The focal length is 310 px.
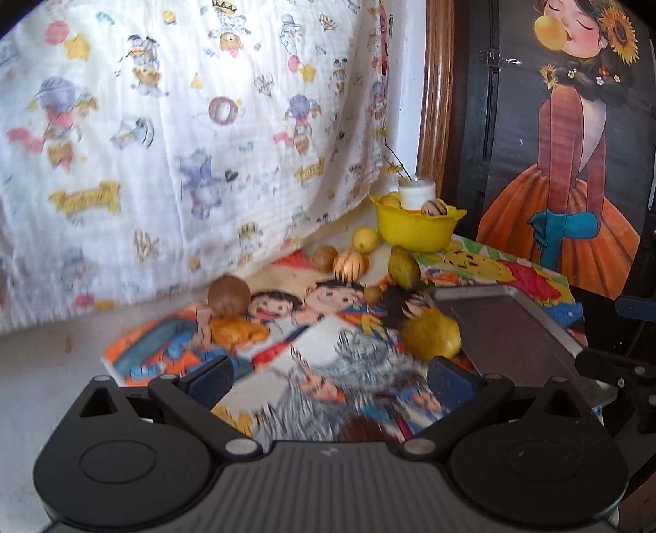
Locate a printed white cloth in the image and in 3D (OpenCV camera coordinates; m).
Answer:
(184, 143), at (-0.146, -0.140, 0.255)

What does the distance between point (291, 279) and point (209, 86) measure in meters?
0.315

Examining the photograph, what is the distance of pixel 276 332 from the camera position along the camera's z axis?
1.174 feet

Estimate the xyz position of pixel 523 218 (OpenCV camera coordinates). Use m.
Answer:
(0.608, -0.208, 0.807)

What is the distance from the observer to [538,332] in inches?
14.95

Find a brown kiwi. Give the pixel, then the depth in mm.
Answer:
(229, 294), 359 mm

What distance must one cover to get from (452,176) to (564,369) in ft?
2.431

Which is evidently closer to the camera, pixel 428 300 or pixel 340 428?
pixel 340 428

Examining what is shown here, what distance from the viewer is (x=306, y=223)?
50.0cm

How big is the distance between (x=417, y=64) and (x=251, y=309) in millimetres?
728

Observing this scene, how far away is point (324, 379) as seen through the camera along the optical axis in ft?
0.959

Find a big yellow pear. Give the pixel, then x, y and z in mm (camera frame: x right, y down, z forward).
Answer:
(431, 333), at (106, 52, 308)

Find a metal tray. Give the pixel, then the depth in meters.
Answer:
(512, 328), 0.390 meters

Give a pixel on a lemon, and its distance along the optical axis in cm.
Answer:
[365,238], 59.3 cm

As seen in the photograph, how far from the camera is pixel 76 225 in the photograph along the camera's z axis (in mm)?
196

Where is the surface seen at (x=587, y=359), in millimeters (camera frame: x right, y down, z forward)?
(153, 45, 129)

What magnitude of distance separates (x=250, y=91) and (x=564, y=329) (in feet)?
1.751

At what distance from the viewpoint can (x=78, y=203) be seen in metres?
0.190

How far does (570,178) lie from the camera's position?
0.672 meters

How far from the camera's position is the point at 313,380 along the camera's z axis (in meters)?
0.290

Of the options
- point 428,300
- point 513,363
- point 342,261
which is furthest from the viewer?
point 342,261

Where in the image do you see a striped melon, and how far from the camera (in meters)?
(348, 265), 0.475 meters

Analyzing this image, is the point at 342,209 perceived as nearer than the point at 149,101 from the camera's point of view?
No
